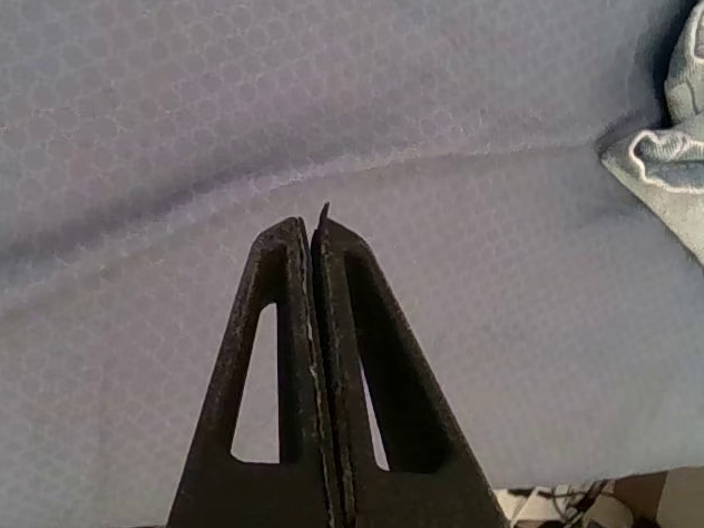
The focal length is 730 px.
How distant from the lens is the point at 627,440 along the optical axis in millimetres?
457

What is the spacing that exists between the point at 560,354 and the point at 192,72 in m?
0.247

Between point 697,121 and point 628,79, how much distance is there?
53mm

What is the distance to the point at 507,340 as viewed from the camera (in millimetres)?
356

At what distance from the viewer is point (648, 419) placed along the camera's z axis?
458 mm

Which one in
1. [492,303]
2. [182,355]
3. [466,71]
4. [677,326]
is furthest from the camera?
[677,326]

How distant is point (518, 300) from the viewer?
35.0 cm

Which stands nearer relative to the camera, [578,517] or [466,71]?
[466,71]

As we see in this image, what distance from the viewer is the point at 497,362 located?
357 millimetres

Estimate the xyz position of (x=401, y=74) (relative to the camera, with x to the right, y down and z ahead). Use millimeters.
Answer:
(17, -70, 272)

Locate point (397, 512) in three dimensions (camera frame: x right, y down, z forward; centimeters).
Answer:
(0.5, 2.7, 7.9)

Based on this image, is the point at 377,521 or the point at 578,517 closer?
the point at 377,521

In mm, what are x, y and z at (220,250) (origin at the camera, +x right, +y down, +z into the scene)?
(-45, -5, 245)

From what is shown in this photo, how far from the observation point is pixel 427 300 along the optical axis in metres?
0.315

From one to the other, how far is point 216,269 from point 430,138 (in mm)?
100

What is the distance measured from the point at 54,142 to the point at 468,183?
171 millimetres

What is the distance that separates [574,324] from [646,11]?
14.9cm

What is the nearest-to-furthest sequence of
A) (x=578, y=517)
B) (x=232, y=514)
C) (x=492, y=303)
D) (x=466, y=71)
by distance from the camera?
1. (x=232, y=514)
2. (x=466, y=71)
3. (x=492, y=303)
4. (x=578, y=517)

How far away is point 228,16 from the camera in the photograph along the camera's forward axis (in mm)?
225

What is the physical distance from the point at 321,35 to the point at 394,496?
0.197 meters

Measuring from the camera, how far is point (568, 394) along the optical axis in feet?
1.317

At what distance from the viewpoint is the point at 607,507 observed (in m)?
1.538

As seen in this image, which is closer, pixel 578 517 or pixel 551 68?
pixel 551 68
